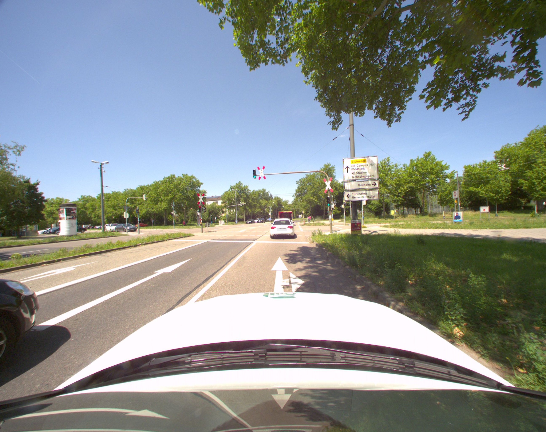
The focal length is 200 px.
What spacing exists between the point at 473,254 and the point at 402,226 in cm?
1304

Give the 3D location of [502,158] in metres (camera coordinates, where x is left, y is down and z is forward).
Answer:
(-48.07, -11.73, 43.52)

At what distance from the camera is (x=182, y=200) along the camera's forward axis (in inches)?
2345

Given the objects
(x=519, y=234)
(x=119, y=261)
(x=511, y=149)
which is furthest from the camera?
(x=511, y=149)

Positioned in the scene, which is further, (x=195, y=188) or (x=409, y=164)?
(x=195, y=188)

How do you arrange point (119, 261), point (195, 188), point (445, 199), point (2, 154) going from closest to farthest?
point (119, 261)
point (2, 154)
point (445, 199)
point (195, 188)

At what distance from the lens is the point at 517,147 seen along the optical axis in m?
40.7

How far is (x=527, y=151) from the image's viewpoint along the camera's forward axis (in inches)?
1447

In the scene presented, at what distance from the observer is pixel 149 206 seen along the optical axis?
6844cm

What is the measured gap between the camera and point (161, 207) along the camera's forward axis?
207 feet

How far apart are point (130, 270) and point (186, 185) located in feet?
214

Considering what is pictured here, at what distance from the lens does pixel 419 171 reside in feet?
148

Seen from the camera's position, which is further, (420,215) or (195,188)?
(195,188)

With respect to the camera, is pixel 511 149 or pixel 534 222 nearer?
pixel 534 222

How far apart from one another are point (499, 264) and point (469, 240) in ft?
17.8

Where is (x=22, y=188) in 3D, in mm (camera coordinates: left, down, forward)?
(30332, -3091, 24365)

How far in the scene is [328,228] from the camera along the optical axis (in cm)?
2248

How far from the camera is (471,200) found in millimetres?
50453

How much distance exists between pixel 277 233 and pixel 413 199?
51.2 metres

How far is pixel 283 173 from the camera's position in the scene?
19.0 meters

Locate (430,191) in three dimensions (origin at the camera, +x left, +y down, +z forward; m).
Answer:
(-36.15, -5.33, 47.93)

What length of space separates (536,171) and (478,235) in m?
22.2

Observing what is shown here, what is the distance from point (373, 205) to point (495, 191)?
23.9 m
